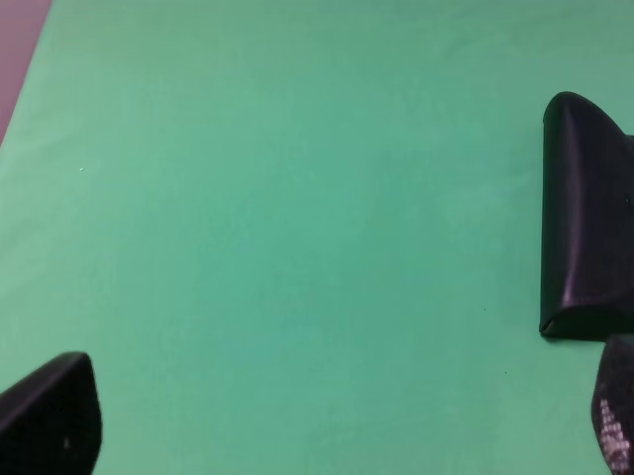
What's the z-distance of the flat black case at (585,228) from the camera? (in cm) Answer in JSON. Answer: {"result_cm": 34.9}
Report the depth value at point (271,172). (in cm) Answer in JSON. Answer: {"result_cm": 42.7}
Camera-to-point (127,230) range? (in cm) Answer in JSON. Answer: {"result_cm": 40.3}
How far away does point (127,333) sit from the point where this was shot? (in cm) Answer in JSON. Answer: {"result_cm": 36.2}
